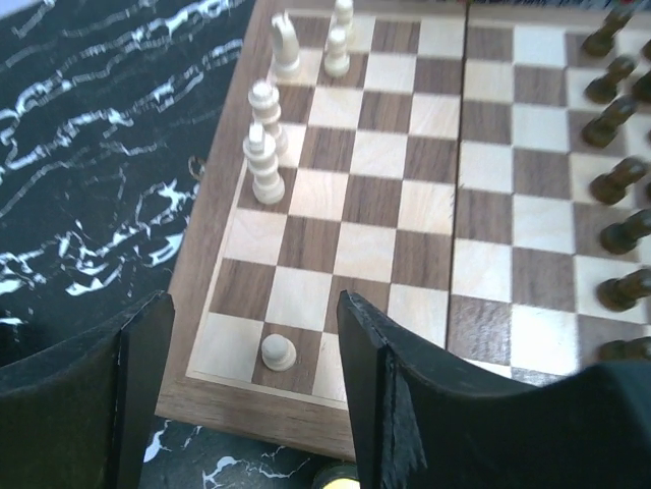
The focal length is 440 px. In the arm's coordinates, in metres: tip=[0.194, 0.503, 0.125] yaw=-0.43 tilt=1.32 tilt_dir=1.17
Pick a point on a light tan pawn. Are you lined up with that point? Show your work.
Light tan pawn: at (257, 145)
Going straight down, the gripper lands at: (275, 346)
Offset right in the image: about -0.001 m
Offset up in the image: about 0.082 m
Image right, in the arm's axes = (cos(yaw), sin(yaw)) = (cos(-0.43), sin(-0.43)) = (0.909, -0.417)
Image up, in the arm's axes = (-sin(yaw), cos(yaw)) = (0.417, 0.909)
Move = offset right * image right + offset up * image up = -0.001 * (0.909, -0.417) + 0.082 * (0.417, 0.909) = (0.033, 0.075) m
Target = tip + move = (0.194, 0.503) + (0.033, 0.075) = (0.227, 0.578) m
Distance to move = sqrt(0.033^2 + 0.075^2) = 0.082 m
Lined up (within 0.02 m)? 0.082 >= 0.02, so no
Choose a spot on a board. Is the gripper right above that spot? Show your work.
Board: at (437, 216)
Going straight down, the gripper lands at: (275, 346)
Offset right in the image: about 0.087 m
Offset up in the image: about 0.066 m
Image right, in the arm's axes = (cos(yaw), sin(yaw)) = (cos(-0.43), sin(-0.43)) = (0.909, -0.417)
Image up, in the arm's axes = (-sin(yaw), cos(yaw)) = (0.417, 0.909)
Move = offset right * image right + offset up * image up = 0.087 * (0.909, -0.417) + 0.066 * (0.417, 0.909) = (0.107, 0.024) m
Target = tip + move = (0.194, 0.503) + (0.107, 0.024) = (0.301, 0.527) m
Distance to move = sqrt(0.107^2 + 0.024^2) = 0.110 m
Lined up (within 0.02 m)? 0.110 >= 0.02, so no
